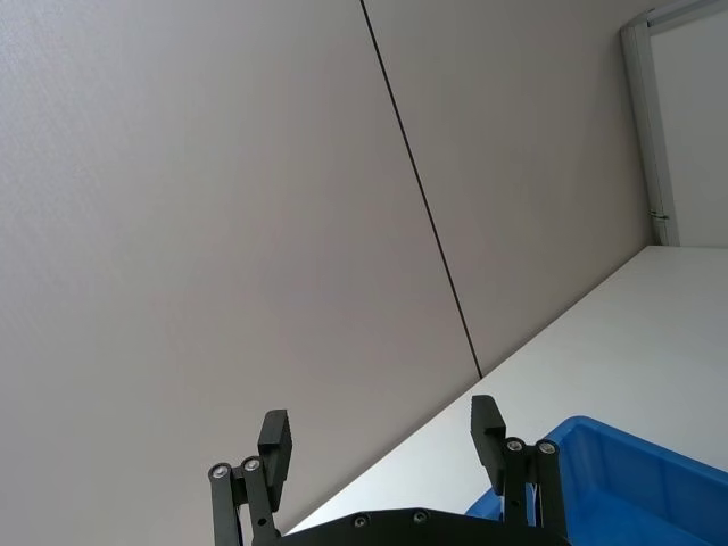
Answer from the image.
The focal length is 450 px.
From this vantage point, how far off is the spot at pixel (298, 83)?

42 cm

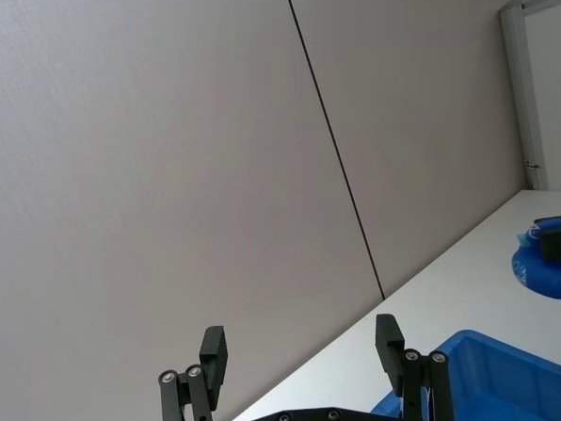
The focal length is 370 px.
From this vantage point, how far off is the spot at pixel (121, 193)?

37 cm

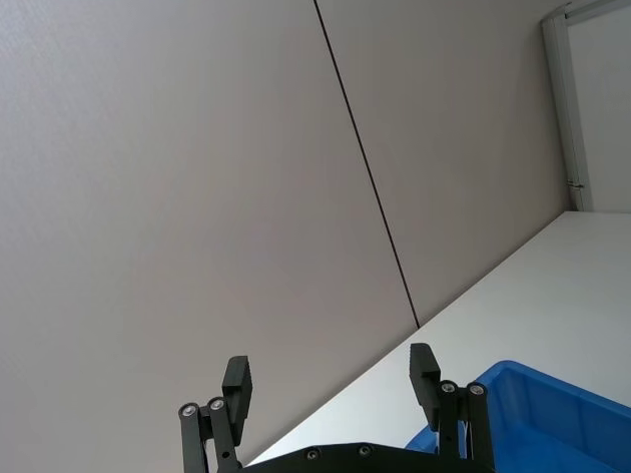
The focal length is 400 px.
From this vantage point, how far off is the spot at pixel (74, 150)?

34 cm

